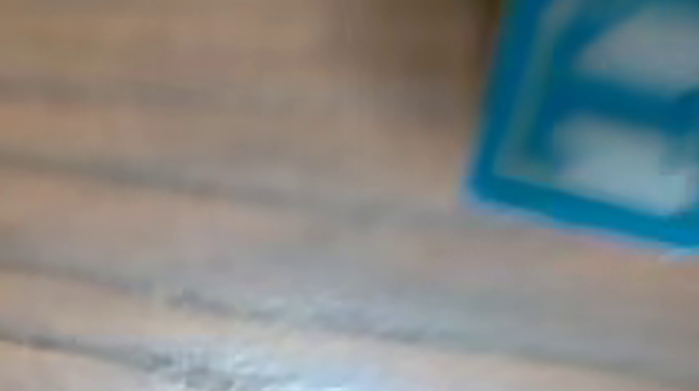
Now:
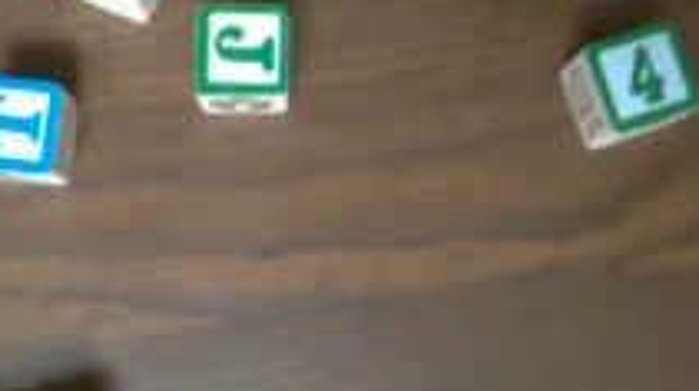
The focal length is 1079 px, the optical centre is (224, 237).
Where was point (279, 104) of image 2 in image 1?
out of view
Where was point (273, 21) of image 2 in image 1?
out of view
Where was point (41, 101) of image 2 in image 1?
out of view
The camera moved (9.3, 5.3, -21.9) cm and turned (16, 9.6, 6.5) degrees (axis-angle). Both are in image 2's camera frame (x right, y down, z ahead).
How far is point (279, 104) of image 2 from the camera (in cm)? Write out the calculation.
Match in image 1: out of view, so can't triangulate
Depth ≈ 35.9 cm
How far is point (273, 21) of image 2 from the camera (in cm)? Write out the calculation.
Match in image 1: out of view, so can't triangulate
Depth ≈ 34.7 cm
